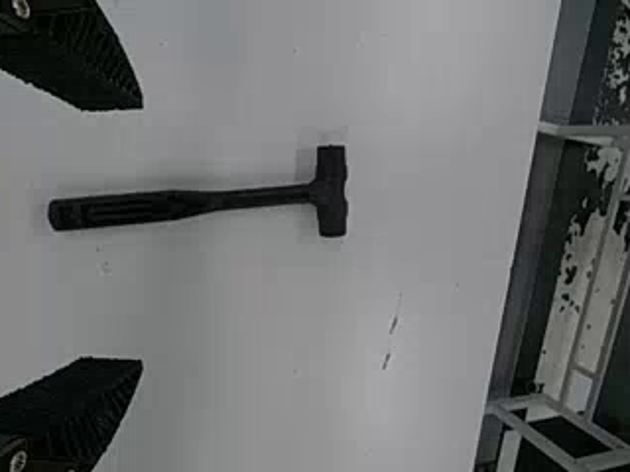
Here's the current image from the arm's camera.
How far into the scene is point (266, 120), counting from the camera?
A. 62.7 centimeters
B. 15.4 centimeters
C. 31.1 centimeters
C. 31.1 centimeters
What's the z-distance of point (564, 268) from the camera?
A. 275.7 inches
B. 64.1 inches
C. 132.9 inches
B. 64.1 inches
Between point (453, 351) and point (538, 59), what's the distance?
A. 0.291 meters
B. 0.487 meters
A. 0.291 meters
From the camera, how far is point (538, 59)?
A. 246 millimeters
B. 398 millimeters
B. 398 millimeters
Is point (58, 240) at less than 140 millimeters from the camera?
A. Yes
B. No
B. No
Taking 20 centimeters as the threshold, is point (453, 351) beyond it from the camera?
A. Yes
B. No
A. Yes
